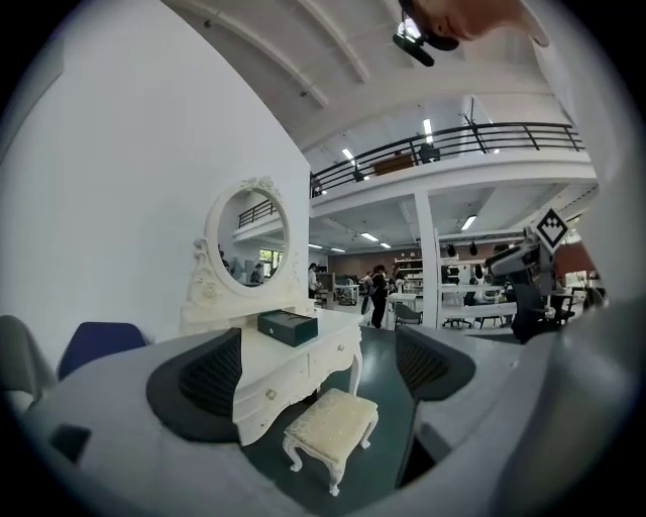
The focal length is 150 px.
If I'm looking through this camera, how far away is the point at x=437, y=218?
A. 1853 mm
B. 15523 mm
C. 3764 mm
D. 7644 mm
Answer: C.
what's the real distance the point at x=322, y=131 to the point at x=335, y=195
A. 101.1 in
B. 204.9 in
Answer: A.
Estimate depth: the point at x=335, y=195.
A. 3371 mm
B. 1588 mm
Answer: A.
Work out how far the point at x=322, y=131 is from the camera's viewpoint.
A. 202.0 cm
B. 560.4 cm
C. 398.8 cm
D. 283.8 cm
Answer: C.
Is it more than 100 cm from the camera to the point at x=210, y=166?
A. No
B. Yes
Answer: A.
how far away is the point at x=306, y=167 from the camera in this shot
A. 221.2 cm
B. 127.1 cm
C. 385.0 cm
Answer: B.
